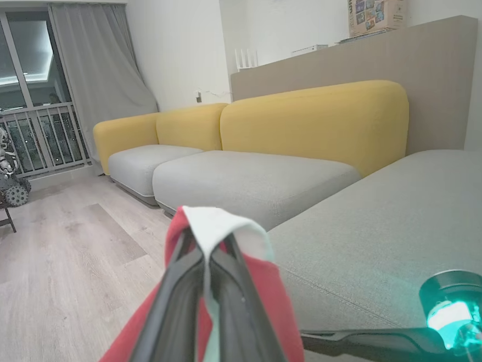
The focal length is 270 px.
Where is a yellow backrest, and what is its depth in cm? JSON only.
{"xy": [341, 122], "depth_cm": 123.5}
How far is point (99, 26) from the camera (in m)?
3.344
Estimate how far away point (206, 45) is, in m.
2.483
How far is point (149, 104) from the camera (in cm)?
364.0
